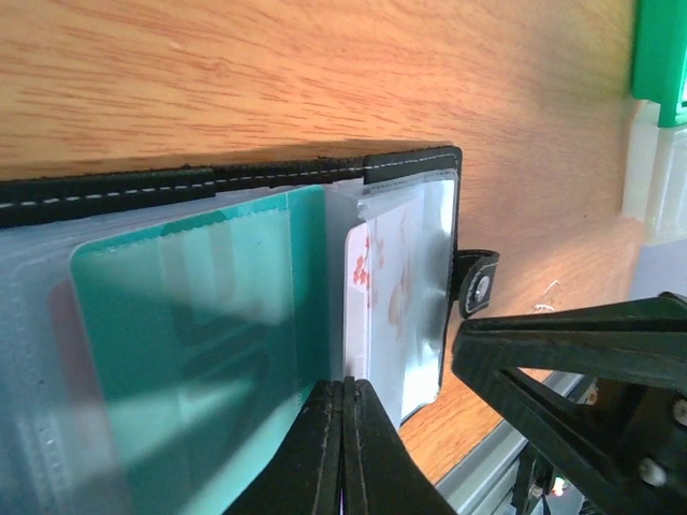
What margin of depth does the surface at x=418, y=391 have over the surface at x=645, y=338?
2.6 centimeters
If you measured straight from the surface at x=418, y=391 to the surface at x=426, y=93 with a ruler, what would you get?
10.1 centimeters
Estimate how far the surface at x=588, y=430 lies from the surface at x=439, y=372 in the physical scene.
5.5 centimeters
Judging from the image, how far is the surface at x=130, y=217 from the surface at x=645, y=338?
13.9 centimeters
